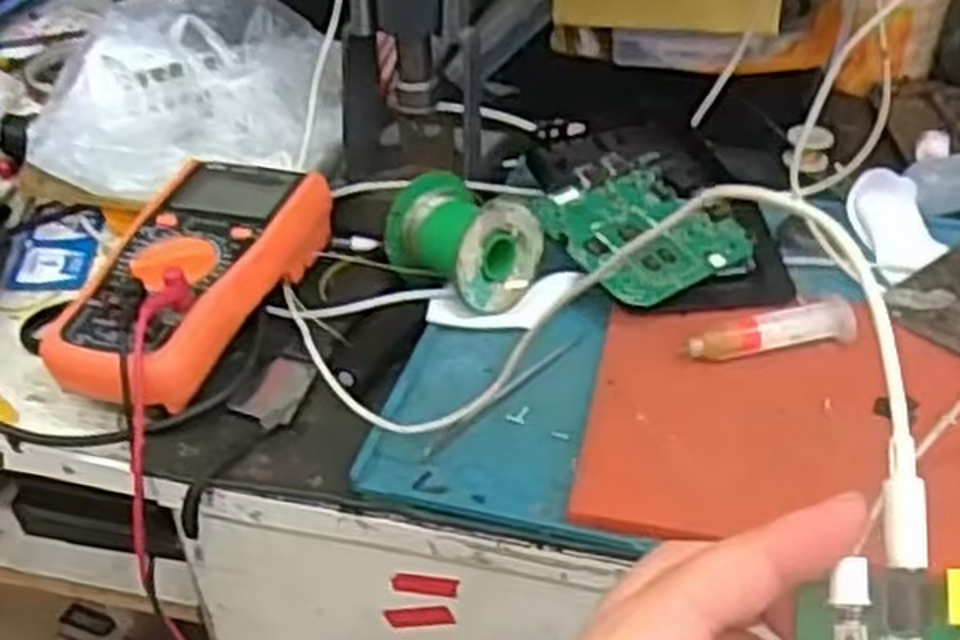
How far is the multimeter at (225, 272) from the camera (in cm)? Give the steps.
Opposite edges: (289, 171), (88, 399)
Physical span ≈ 16.6 cm
Span in pixels = √((289 − 88)² + (399 − 171)²) = 304 px
Focal length ≈ 1090 px
Depth = focal length × physical span / span in pixels = 1090 × 16.6 / 304 = 59.5 cm
